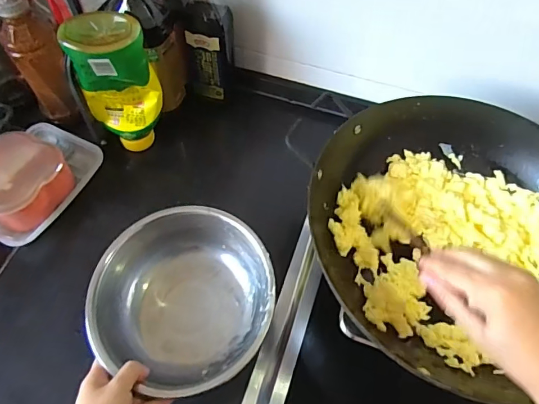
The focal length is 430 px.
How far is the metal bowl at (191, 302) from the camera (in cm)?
50.4
